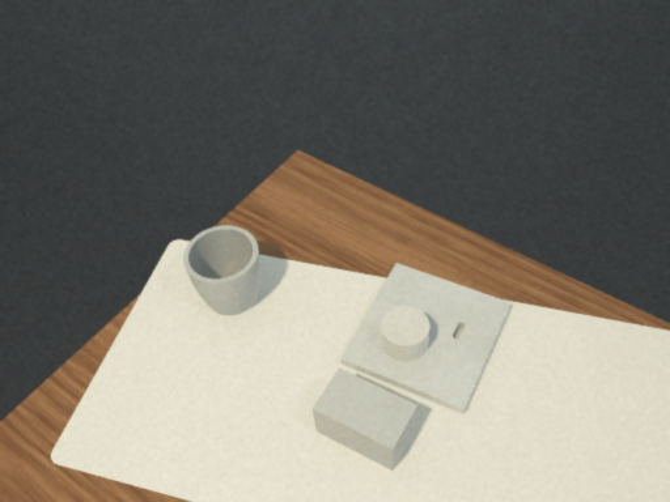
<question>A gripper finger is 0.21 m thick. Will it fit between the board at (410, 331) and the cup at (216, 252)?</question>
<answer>no</answer>
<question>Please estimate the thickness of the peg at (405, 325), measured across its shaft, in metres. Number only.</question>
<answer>0.04</answer>
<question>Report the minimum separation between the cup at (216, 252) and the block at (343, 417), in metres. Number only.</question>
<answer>0.11</answer>
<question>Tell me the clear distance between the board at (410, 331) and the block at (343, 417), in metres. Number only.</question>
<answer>0.02</answer>
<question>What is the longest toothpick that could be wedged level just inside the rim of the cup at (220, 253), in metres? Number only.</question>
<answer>0.06</answer>
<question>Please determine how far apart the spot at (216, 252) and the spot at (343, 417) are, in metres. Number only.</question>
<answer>0.21</answer>
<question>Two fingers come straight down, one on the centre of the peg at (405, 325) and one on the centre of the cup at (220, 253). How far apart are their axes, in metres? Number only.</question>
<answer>0.17</answer>
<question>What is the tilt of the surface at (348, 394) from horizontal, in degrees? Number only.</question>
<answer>0</answer>
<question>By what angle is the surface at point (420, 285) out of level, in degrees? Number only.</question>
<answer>0</answer>
